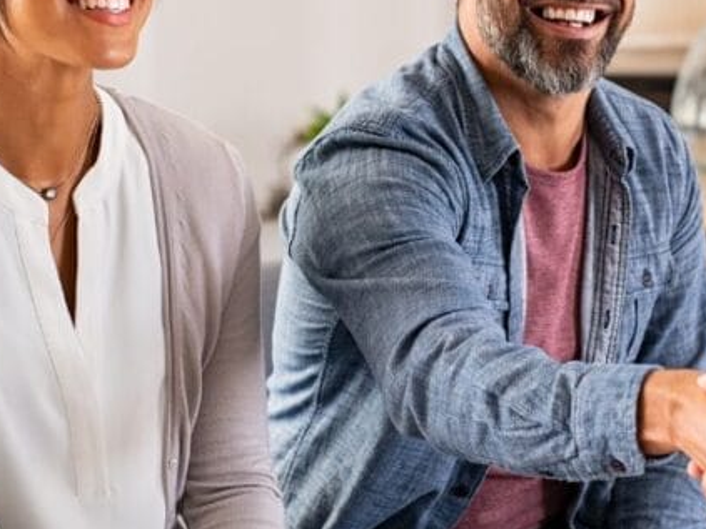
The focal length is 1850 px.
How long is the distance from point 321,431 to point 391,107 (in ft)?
1.14

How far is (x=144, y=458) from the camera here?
167cm

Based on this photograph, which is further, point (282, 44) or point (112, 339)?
point (282, 44)

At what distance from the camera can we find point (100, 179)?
169 centimetres

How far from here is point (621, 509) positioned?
1.98 m

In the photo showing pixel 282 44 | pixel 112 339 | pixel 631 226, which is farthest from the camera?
pixel 282 44

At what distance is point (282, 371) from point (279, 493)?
0.78 feet

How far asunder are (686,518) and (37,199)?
0.78 meters

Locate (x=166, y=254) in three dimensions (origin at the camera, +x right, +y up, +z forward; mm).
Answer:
(-170, 9, 1719)

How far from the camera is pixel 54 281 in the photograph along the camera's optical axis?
5.32 feet

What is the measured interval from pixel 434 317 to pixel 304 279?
22 cm

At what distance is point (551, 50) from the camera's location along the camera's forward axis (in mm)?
1971

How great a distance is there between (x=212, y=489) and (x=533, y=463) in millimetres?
311

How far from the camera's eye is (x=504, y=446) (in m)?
1.65

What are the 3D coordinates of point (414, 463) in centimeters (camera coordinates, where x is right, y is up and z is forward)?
(6, -20, 186)

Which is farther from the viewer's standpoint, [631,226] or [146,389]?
[631,226]

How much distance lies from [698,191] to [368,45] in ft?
20.4

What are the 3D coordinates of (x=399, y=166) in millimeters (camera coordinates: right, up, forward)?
(47, 98, 1843)

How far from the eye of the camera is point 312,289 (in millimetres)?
1913

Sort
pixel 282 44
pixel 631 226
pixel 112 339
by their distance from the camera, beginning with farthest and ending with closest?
pixel 282 44 > pixel 631 226 > pixel 112 339

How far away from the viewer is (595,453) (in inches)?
63.3

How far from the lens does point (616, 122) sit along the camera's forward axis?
80.3 inches
